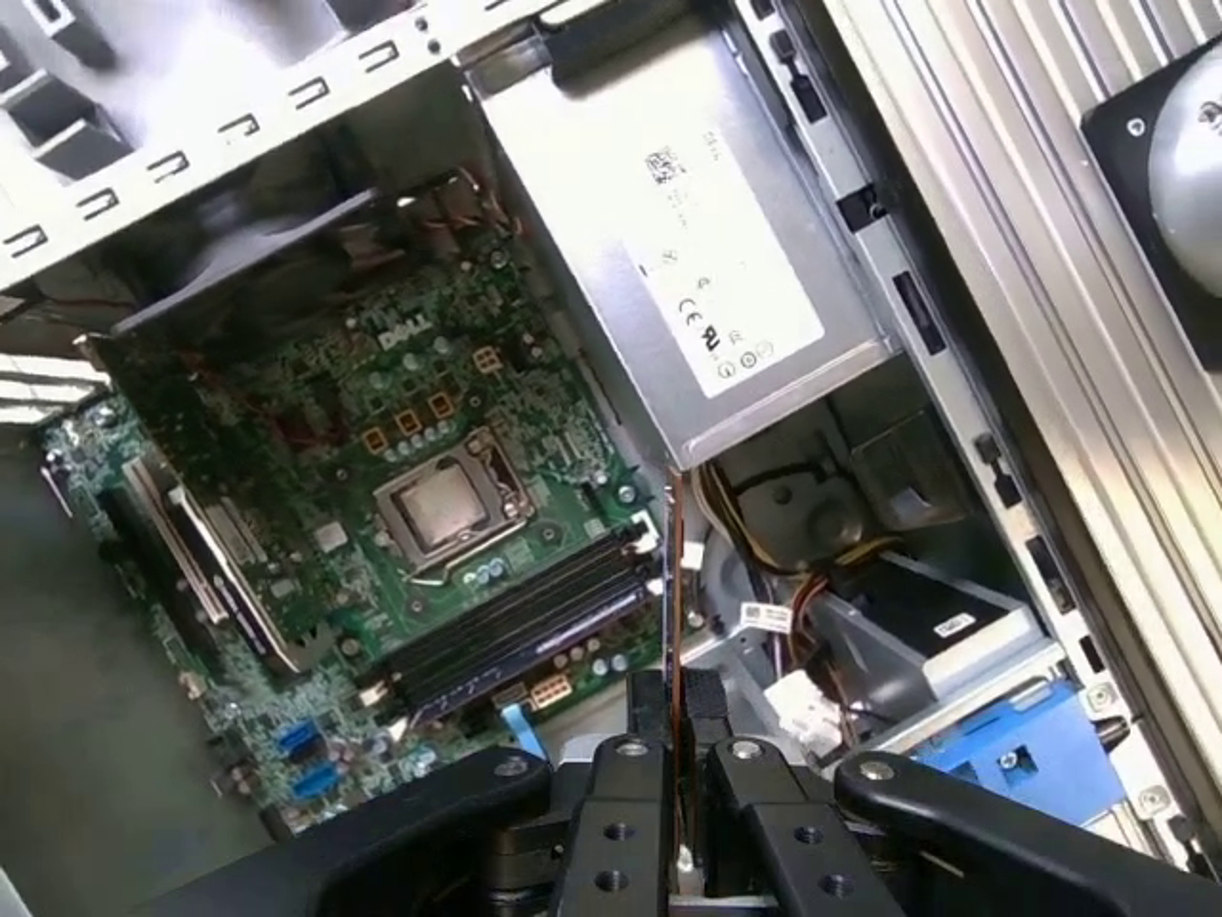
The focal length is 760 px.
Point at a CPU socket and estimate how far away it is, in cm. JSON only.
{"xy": [461, 501], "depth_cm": 36.9}
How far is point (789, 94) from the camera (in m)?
0.222
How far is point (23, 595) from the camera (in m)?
0.313
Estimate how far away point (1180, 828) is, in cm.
23.9
